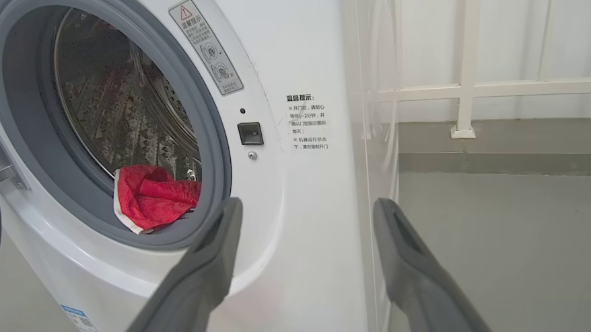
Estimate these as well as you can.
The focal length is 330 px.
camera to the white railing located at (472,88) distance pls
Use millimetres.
Estimated at 924mm.
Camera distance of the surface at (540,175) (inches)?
Its depth is about 35.4in.
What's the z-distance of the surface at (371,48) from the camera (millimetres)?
Approximately 315mm.
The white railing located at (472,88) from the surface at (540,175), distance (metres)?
It's about 0.305m.
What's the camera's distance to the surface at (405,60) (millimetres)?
That's 955mm.
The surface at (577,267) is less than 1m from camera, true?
yep
